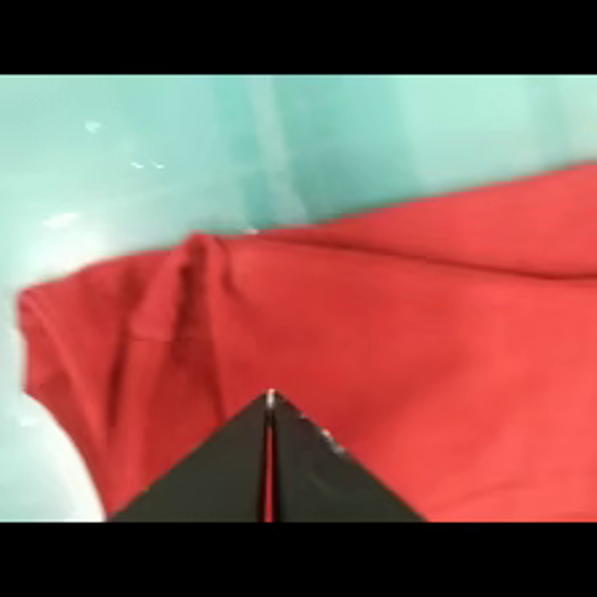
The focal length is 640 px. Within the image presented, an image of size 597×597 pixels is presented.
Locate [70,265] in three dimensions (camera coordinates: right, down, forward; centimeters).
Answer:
(-8.6, -1.8, 26.4)

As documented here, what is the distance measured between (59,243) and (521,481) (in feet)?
0.731

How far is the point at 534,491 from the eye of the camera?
28.4 cm

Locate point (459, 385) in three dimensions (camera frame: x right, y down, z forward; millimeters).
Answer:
(78, 33, 276)

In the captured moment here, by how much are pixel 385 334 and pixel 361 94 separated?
0.104 metres

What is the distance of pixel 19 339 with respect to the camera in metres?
0.266

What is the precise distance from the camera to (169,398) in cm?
26.3

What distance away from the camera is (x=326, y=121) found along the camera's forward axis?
0.897 ft

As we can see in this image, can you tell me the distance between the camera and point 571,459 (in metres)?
0.284

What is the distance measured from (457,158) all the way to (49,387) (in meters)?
0.198

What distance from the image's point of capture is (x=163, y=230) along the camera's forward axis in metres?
0.268

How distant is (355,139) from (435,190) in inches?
1.64

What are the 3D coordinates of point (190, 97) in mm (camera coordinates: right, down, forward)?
(-37, -89, 267)

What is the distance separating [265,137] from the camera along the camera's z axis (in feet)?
0.889

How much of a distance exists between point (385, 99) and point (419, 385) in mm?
124

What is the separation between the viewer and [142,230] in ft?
0.875

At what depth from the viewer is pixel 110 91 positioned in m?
0.264

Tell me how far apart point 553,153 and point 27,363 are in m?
0.243
